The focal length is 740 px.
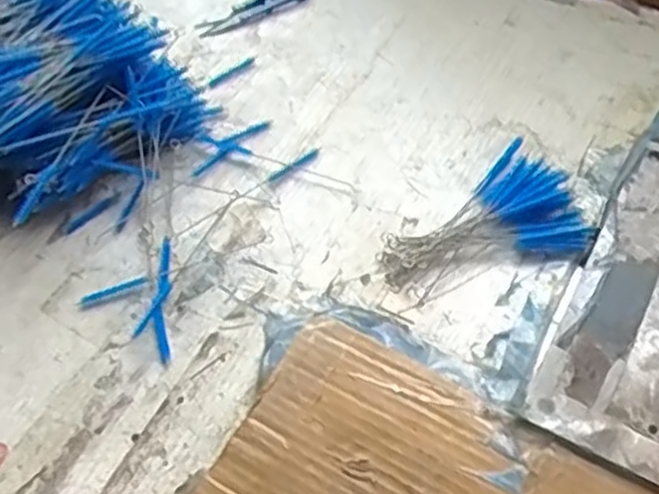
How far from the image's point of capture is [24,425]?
0.438 metres

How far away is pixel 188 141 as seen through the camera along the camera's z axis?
21.44 inches

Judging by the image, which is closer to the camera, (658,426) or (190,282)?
(658,426)

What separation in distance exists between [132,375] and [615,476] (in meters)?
0.277

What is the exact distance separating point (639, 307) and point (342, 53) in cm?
30.7

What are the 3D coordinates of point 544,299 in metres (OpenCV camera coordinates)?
(0.133, 0.032, 0.459)

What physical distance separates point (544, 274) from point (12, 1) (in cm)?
40.6

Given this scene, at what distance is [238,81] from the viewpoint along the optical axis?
1.926 feet

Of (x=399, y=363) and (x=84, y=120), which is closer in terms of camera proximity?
(x=399, y=363)

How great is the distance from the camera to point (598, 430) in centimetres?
39.9

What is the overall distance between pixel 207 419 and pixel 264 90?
0.882 feet

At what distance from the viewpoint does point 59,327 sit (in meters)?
0.472

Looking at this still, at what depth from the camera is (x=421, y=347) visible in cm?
44.5

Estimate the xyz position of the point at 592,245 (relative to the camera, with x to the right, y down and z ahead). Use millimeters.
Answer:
(167, -1, 466)

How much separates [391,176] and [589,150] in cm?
14.3

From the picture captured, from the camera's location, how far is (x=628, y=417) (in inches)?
15.83

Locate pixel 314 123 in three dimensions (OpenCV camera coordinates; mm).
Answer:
(-12, -94, 557)

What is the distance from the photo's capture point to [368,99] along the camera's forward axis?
0.569m

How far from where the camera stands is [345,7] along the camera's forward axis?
63.2 centimetres

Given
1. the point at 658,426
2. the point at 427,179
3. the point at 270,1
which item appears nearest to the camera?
the point at 658,426

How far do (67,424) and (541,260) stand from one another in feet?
0.997

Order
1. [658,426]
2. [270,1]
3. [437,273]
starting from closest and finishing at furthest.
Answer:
[658,426] → [437,273] → [270,1]

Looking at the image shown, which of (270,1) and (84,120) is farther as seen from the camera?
(270,1)
